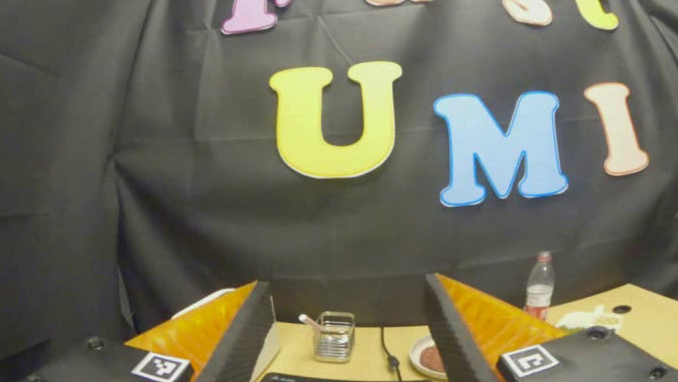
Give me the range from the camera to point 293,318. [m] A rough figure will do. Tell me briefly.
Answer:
Around 0.80 m.
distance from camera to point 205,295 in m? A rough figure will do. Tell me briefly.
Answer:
The depth is 0.82 m.
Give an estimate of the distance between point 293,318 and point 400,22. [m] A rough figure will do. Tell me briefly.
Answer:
0.99 m or so.
